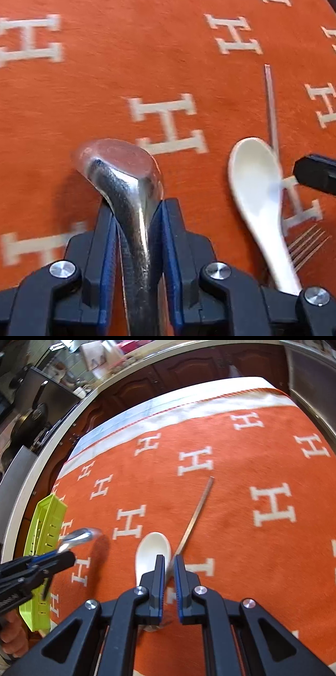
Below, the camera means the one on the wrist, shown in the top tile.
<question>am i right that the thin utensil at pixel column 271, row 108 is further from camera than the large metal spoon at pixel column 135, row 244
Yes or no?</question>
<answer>yes</answer>
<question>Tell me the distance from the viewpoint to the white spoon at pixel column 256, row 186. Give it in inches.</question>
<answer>roughly 8.3 inches</answer>
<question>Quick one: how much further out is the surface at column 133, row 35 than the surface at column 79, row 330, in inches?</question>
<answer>roughly 6.2 inches</answer>
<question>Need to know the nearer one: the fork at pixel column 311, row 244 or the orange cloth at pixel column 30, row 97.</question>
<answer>the orange cloth</answer>
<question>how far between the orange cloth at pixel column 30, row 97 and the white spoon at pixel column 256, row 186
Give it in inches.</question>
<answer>roughly 6.2 inches</answer>
